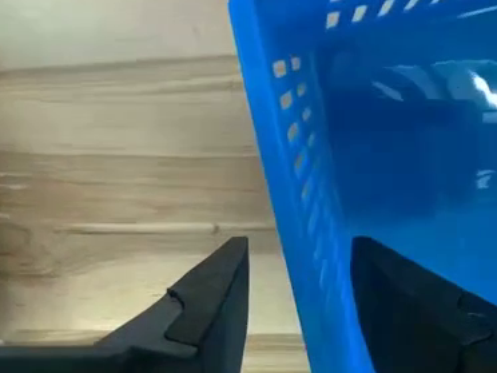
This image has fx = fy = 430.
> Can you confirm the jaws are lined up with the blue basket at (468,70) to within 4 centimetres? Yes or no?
No.
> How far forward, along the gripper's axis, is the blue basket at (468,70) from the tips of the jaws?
Around 37 millimetres.
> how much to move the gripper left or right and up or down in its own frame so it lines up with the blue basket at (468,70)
Right 50 millimetres; up 43 millimetres.
